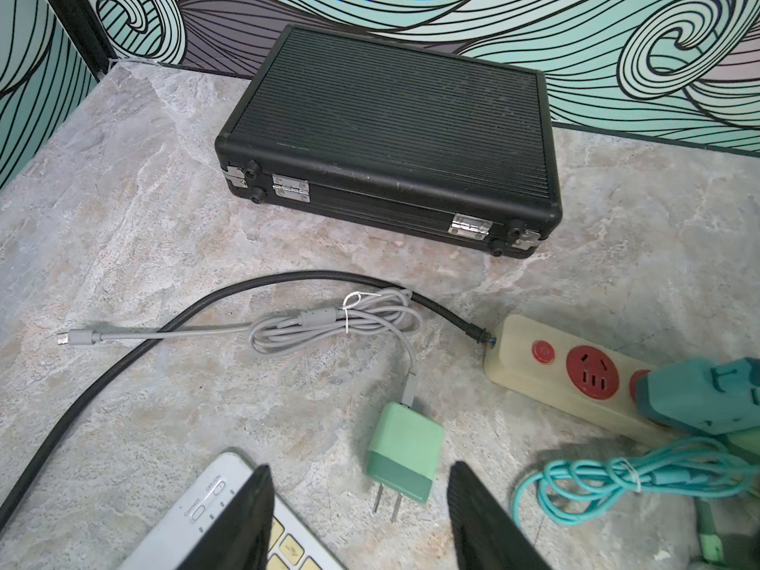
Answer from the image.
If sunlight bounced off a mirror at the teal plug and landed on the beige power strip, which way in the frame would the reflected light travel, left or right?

Left

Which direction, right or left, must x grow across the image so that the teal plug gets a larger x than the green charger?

Right

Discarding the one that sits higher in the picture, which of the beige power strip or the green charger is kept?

The green charger

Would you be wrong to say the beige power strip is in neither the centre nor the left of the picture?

No

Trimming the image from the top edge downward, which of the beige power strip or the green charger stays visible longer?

The green charger

